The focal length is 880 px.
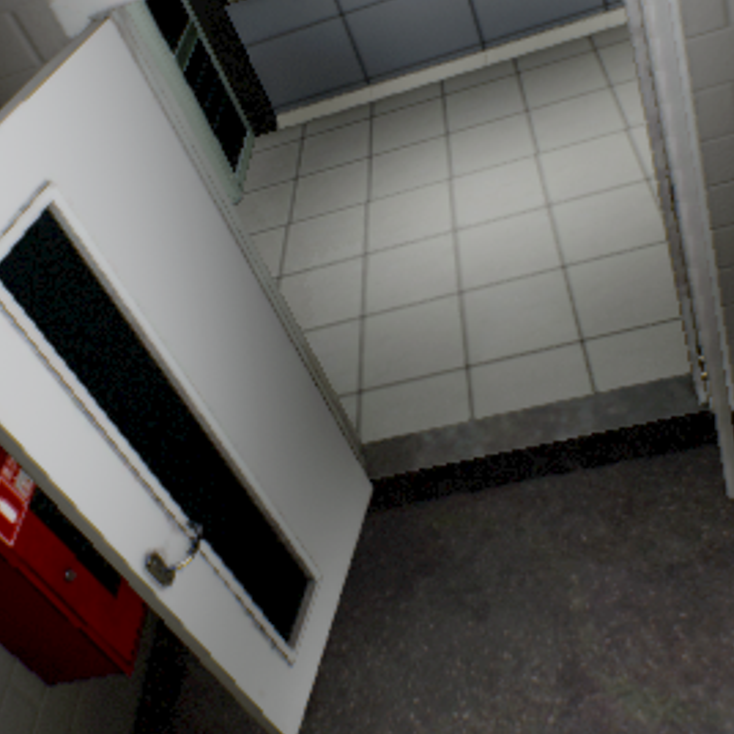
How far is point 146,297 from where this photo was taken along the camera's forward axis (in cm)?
233

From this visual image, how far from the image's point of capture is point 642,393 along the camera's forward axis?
3440mm

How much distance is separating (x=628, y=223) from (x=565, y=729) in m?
2.33

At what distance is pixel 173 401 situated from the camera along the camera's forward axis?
2.47 m

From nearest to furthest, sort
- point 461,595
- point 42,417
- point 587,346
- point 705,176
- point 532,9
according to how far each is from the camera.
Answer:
1. point 42,417
2. point 705,176
3. point 461,595
4. point 587,346
5. point 532,9

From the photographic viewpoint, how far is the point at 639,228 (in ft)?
13.4

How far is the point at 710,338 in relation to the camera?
2487 millimetres

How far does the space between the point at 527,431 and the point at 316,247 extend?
6.22 feet

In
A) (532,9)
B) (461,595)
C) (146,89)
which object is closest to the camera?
(146,89)

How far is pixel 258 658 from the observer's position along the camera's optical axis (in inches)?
110

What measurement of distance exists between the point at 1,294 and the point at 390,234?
3.06m

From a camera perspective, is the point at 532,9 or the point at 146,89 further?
the point at 532,9

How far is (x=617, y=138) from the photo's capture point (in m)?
4.62

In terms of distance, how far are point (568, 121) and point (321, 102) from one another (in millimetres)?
1842

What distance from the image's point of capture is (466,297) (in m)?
4.17

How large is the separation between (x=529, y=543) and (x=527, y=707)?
0.56 m

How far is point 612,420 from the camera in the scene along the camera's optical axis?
3.40 meters

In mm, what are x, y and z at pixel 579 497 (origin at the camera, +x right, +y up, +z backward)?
(765, -442, -3231)

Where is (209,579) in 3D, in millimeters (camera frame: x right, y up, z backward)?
(-444, -578, -2578)

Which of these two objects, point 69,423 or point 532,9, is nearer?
point 69,423

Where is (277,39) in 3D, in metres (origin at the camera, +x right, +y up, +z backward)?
(-0.59, 2.20, -5.60)

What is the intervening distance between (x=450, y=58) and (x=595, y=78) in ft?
3.44

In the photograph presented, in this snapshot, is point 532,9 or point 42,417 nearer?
point 42,417
